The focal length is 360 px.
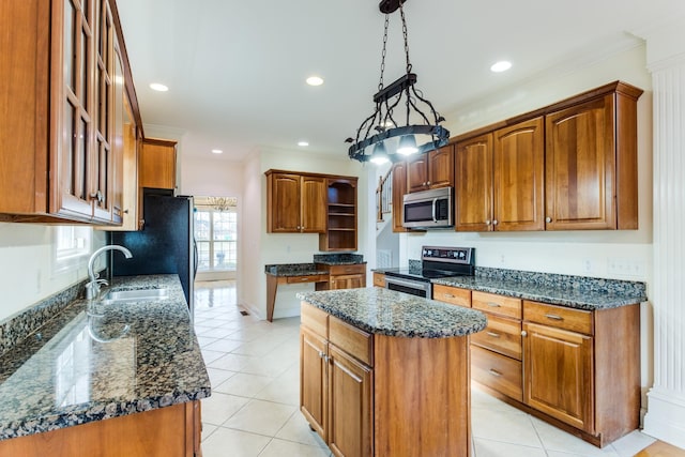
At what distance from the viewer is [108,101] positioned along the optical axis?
1.56 metres

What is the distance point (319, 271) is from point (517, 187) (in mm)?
3334

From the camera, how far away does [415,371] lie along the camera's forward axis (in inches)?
64.6

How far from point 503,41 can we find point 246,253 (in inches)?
195

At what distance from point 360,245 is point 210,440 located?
13.6ft

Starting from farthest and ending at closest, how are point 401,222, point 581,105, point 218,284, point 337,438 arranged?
point 218,284 → point 401,222 → point 581,105 → point 337,438

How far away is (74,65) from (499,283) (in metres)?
3.14

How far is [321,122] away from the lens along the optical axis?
434 centimetres

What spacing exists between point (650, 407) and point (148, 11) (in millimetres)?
4061

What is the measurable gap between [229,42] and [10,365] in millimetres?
2242

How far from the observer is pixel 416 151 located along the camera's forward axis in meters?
2.01

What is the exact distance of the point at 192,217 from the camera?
158 inches

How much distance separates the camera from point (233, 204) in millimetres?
10336

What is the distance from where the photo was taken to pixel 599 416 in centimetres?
217

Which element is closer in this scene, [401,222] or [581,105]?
[581,105]

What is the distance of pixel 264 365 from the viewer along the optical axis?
3.60 m

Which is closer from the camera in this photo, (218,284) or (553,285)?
(553,285)

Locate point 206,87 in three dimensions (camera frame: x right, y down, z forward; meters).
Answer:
(-1.25, -1.30, 3.29)

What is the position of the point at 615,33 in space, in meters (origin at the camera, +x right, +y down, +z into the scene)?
(1.85, -1.32, 2.43)

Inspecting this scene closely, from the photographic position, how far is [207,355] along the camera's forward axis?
12.7ft

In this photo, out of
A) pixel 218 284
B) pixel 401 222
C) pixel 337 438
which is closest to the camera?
pixel 337 438

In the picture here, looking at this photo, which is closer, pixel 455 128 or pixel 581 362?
pixel 581 362

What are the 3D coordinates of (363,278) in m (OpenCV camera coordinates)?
(0.33, 0.79, 5.60)
